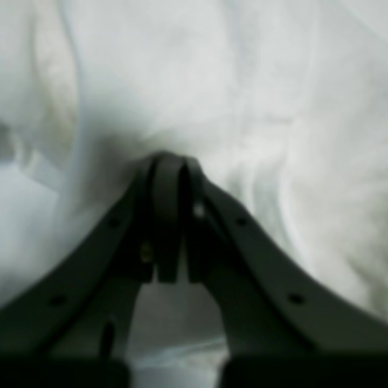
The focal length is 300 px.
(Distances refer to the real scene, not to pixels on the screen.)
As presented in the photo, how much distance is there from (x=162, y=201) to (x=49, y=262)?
0.323ft

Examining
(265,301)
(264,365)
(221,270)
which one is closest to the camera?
(264,365)

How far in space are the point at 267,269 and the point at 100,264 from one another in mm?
38

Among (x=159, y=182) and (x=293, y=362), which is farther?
(x=159, y=182)

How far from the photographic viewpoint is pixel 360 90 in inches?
5.46

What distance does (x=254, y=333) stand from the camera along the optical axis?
0.07 metres

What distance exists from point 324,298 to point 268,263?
0.045ft

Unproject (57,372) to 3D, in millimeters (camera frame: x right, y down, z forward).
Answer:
(-17, 22, 36)

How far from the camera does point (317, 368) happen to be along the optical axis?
0.123 feet

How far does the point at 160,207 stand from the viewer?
8.9 cm

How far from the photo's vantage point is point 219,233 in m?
0.08

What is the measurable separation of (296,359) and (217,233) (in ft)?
0.15

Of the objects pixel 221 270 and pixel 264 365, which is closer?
pixel 264 365

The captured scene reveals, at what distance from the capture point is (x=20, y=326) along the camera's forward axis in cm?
4.9

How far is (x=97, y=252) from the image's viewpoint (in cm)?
7.1

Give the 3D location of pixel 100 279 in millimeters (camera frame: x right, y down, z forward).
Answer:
(-20, 19, 63)

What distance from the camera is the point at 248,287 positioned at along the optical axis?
0.07m
